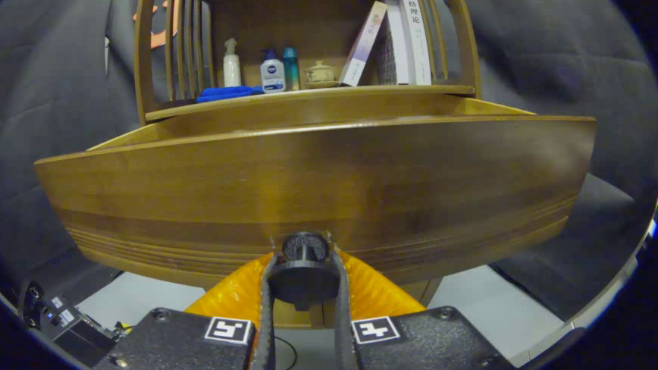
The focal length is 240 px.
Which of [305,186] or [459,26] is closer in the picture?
[305,186]

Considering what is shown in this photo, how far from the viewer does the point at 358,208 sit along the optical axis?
0.154 metres

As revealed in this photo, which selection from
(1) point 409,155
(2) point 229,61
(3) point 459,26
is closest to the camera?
(1) point 409,155

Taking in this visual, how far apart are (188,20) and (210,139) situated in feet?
1.679

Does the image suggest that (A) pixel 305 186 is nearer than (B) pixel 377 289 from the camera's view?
No

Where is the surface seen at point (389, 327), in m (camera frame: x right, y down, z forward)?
(0.022, 0.059, 0.070)

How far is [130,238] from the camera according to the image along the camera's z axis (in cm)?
16.4

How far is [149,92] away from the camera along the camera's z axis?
11.69 inches

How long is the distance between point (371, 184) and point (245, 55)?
19.01 inches

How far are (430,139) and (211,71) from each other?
51.7 cm

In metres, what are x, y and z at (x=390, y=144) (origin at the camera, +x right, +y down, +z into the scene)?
(0.035, -0.026, 0.133)

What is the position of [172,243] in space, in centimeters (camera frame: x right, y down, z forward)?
(-12.4, 5.9, 16.3)

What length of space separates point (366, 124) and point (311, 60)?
41.5 cm

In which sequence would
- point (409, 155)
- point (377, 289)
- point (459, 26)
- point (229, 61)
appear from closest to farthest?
point (377, 289), point (409, 155), point (459, 26), point (229, 61)

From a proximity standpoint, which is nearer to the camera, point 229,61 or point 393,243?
point 393,243

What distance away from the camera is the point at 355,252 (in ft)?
0.559

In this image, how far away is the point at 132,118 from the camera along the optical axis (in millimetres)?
715

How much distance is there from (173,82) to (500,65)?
1008 mm

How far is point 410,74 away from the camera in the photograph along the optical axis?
0.395 meters

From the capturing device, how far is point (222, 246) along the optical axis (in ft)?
0.538

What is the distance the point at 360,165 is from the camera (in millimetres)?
139

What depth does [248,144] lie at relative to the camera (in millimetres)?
129

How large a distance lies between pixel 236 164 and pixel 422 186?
11.6 cm
